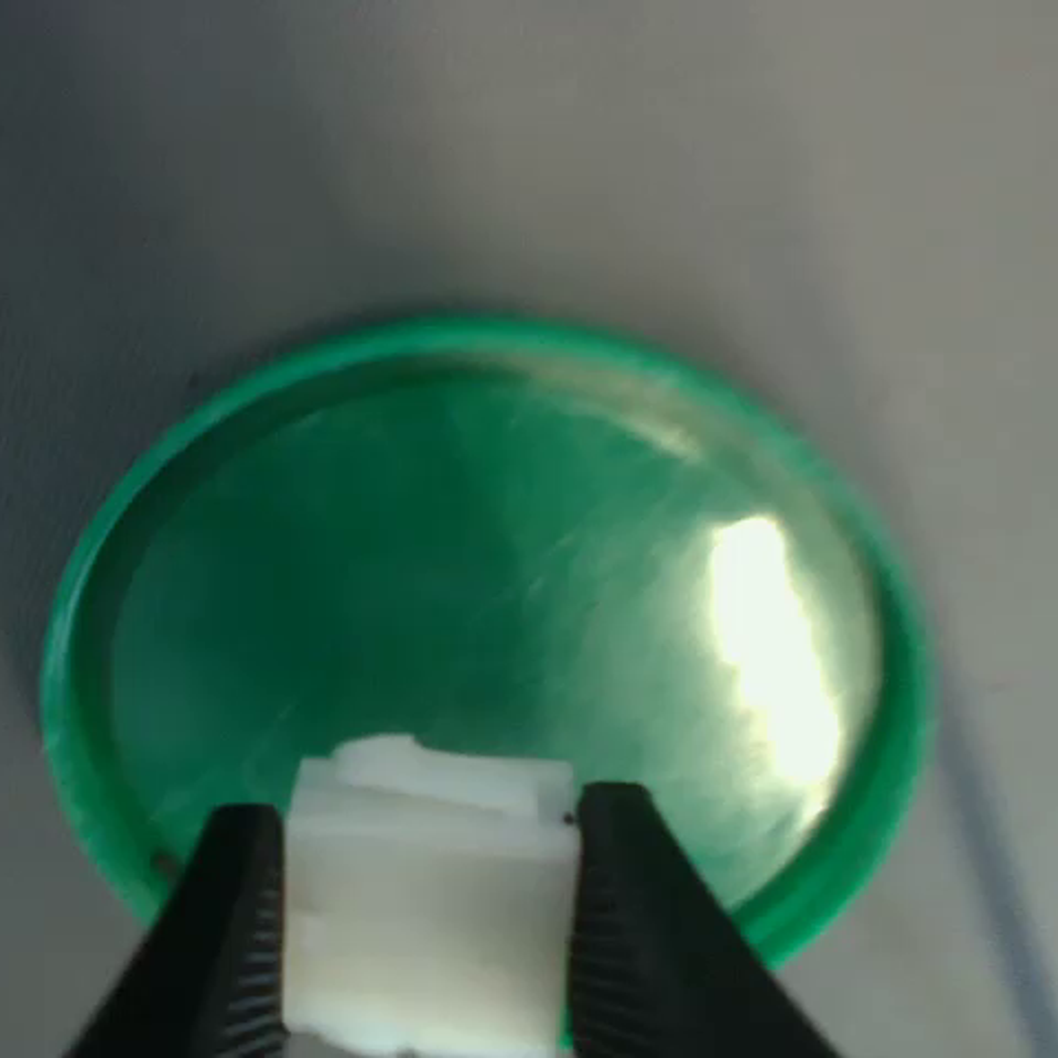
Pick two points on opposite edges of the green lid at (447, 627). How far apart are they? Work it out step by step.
Physical size ≈ 9.0 cm
Edges: (55, 603), (927, 658)
Size in pixels = √((927 - 55)² + (658 - 603)²) = 874 px
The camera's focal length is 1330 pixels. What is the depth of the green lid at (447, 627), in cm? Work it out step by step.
Depth = focal length · physical size / size in pixels = 1330 · 9.0 / 874 = 13.7 cm
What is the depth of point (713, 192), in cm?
12.3
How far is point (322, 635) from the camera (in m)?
0.146
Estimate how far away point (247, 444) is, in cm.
13.6
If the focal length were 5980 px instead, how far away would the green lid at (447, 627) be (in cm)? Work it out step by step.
Depth = focal length · physical size / size in pixels = 5980 · 9.0 / 874 = 61.6 cm
